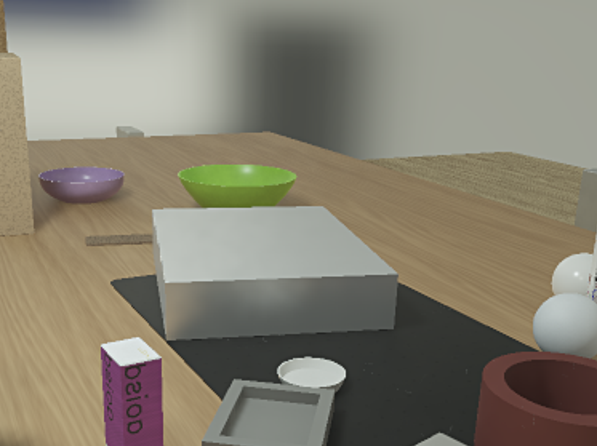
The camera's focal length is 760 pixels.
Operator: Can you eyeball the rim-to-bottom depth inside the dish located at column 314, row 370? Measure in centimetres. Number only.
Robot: 0.7
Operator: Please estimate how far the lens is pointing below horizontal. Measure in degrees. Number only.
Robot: 14
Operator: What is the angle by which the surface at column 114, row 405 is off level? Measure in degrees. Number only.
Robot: 90
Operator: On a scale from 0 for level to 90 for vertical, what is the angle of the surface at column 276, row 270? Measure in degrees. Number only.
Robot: 1
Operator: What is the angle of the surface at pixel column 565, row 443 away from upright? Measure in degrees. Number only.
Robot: 0
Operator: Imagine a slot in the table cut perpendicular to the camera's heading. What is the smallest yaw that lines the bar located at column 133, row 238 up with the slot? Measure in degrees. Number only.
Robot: 16
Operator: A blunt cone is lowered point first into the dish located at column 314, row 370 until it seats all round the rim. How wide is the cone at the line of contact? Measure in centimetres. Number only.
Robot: 4.9
